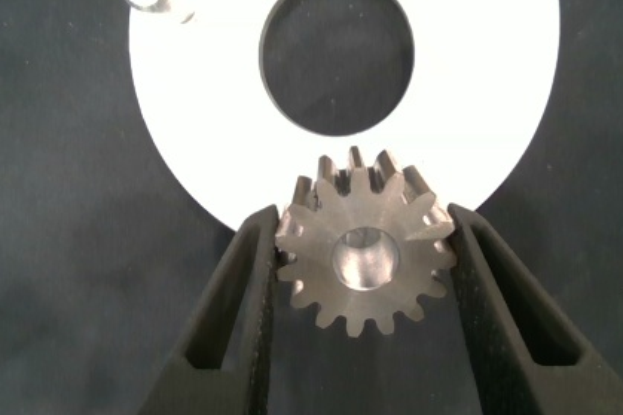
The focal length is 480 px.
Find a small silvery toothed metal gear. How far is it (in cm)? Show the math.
Pixel: (366, 225)
Opposite edges: (283, 217), (446, 269)
Size in the image = sqrt((446 - 283)^2 + (269 - 217)^2) = 171 px
True size ≈ 3.9 cm
Depth = focal length * true size / size in the image = 480 * 3.9 / 171 = 10.9 cm
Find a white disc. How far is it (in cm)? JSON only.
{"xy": [460, 128], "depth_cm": 15.7}
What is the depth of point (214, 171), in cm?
17.1
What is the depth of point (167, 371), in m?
0.07
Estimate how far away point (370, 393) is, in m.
0.20
